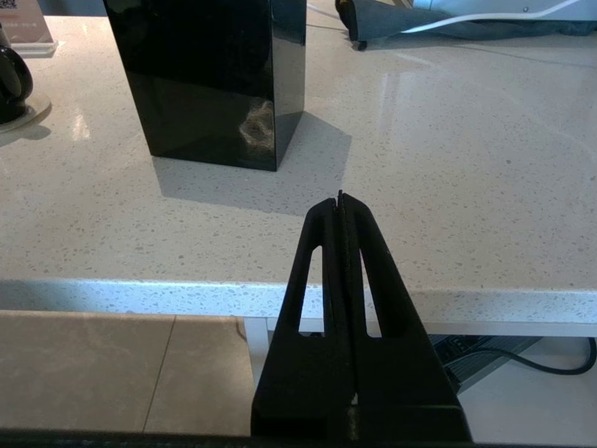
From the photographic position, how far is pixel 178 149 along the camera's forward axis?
37.0 cm

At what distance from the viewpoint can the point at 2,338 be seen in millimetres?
1240

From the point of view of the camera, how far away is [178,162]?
37.4 centimetres

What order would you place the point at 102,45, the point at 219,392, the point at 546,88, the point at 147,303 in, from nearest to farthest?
the point at 147,303 < the point at 546,88 < the point at 102,45 < the point at 219,392

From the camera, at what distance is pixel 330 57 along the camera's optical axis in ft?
1.866

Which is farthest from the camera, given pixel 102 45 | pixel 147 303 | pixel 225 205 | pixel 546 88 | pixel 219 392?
pixel 219 392

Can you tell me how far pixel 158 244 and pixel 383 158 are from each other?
0.711ft

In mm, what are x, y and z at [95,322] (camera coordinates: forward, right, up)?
(1279, -645, -316)

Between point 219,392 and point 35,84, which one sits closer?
point 35,84

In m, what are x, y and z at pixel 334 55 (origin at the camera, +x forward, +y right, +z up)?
(0.573, 0.054, 0.242)

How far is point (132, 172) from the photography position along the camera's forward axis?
14.19 inches

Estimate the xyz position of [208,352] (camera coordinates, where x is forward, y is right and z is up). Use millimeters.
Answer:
(1182, -263, -381)

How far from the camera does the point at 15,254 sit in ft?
0.949

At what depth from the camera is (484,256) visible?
287mm

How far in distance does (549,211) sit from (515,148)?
9.7 cm

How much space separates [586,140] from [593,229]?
15.0 centimetres

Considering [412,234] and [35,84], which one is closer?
[412,234]

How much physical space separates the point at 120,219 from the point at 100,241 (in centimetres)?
2.4

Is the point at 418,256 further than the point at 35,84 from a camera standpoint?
No

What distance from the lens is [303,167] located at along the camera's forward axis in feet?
1.206

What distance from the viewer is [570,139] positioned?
408 mm

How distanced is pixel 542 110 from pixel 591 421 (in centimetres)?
85.8

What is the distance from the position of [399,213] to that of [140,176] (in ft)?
0.746
